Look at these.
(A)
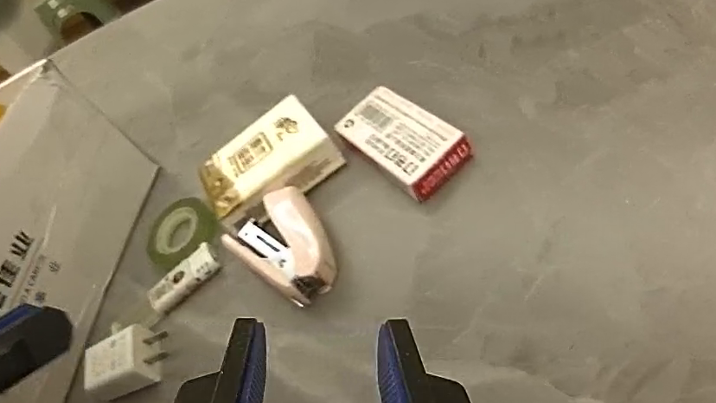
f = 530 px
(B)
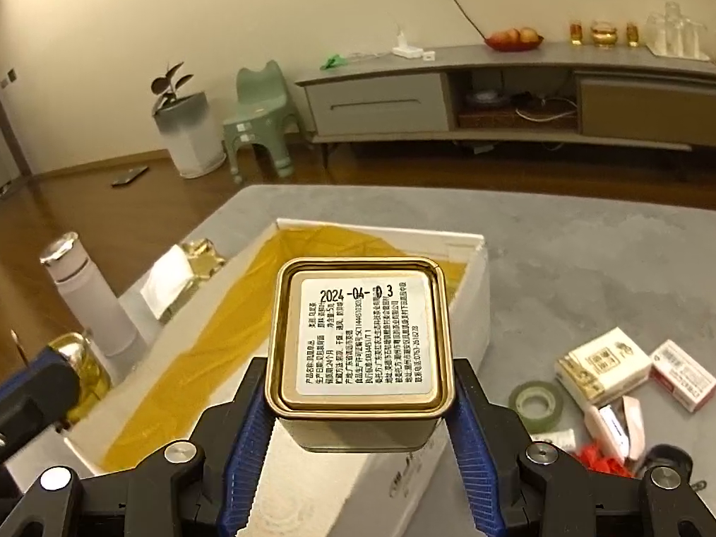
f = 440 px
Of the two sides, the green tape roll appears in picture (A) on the left.
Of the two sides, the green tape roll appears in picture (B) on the right.
